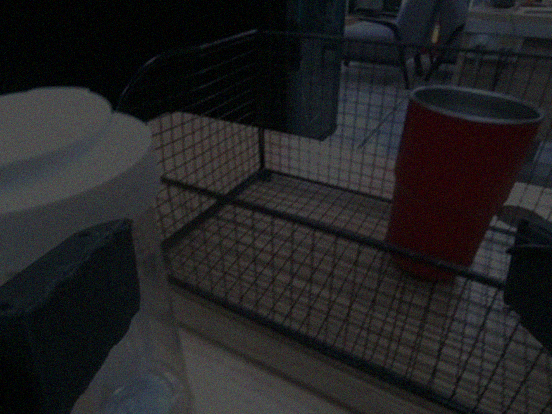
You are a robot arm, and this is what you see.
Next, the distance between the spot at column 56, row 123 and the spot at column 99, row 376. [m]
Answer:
0.098
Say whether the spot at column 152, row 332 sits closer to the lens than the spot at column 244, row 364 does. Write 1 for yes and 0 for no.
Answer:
1
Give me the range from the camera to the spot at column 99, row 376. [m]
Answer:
0.150
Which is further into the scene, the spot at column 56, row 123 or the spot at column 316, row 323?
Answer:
spot at column 316, row 323
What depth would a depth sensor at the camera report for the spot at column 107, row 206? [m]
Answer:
0.118
